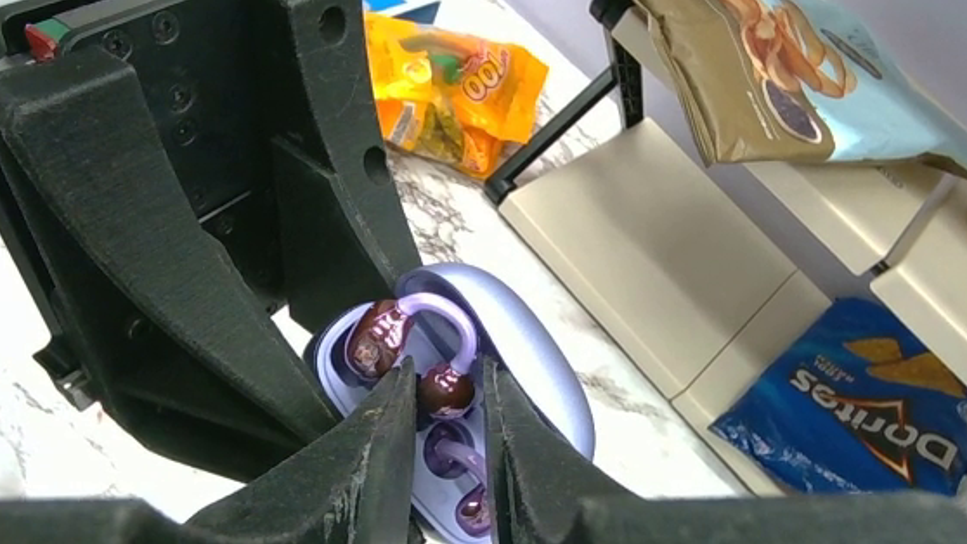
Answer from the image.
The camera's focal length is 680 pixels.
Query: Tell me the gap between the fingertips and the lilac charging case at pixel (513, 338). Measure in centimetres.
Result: 1.8 centimetres in a straight line.
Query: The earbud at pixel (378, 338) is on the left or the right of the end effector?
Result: That's left.
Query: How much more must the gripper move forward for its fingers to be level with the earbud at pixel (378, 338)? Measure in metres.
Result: 0.006 metres ahead.
